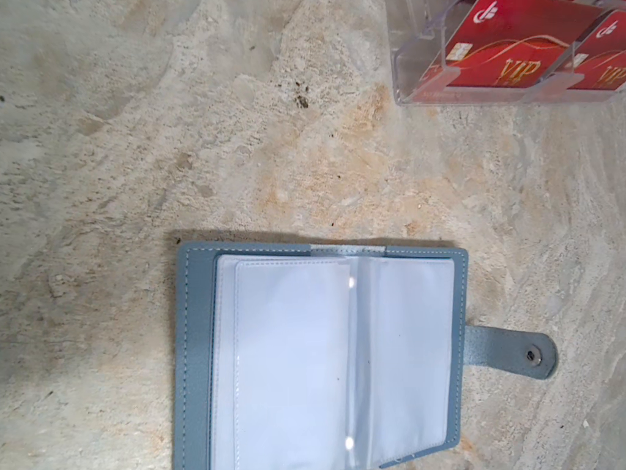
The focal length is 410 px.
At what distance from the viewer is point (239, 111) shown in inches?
6.87

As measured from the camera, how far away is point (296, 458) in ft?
0.566

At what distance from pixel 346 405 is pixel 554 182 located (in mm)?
205

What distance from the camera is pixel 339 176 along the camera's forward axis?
7.86 inches

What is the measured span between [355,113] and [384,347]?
0.107m

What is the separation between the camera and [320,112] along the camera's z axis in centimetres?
19.5

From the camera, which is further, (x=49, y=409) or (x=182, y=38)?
(x=182, y=38)

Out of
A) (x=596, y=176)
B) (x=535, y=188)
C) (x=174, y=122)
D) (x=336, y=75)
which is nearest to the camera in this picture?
(x=174, y=122)

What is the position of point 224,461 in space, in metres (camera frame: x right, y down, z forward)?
(-0.036, 0.086, 0.158)

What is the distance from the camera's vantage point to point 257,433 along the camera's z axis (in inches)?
6.46

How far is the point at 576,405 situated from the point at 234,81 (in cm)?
31.2

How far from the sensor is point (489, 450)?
25.4cm

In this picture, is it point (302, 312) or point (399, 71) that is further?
point (399, 71)

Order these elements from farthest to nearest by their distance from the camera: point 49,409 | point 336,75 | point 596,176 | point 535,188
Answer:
1. point 596,176
2. point 535,188
3. point 336,75
4. point 49,409

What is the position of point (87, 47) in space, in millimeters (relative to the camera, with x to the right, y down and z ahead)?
(-81, -62, 146)

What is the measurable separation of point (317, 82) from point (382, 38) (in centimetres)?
4.6

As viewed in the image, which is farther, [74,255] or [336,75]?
[336,75]

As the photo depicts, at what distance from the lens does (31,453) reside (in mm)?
131

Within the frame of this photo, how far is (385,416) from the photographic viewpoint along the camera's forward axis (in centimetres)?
19.9

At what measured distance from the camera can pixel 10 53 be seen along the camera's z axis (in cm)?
13.4

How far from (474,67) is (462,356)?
0.143 m

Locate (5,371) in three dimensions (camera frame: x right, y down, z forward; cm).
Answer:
(-10.4, 4.3, 12.9)

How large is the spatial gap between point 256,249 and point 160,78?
0.072 meters
